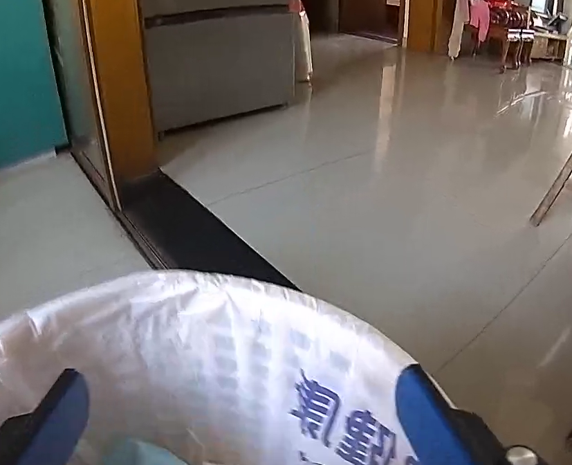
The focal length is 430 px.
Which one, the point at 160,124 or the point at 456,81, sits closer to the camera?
the point at 160,124

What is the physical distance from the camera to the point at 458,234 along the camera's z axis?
1.178 metres

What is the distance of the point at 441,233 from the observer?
3.884 ft

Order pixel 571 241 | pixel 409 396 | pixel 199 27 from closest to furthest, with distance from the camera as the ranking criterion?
1. pixel 409 396
2. pixel 571 241
3. pixel 199 27

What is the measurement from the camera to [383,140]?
5.677ft

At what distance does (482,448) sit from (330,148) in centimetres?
161.8

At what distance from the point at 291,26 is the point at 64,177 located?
3.895 feet

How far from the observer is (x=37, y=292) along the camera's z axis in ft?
3.018

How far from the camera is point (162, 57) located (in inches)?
59.20

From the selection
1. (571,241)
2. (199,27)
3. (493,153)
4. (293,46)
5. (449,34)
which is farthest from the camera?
(449,34)

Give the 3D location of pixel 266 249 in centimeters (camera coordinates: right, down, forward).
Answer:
(-5.0, 4.3, 109.9)

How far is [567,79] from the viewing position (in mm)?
3577

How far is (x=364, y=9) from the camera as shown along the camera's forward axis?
4334 millimetres

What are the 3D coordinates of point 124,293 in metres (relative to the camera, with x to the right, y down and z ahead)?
(-0.095, 0.035, 0.238)

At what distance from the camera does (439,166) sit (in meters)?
1.549

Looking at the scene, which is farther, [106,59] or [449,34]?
[449,34]

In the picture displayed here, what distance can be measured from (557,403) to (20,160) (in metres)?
1.924

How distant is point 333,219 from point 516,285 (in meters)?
0.550

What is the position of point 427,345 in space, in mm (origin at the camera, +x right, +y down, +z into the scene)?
(300, 231, 837)

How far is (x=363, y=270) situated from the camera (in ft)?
3.407

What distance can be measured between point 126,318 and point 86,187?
127.1 centimetres

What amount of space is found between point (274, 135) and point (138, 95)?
640mm

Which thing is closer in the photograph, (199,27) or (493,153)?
(199,27)
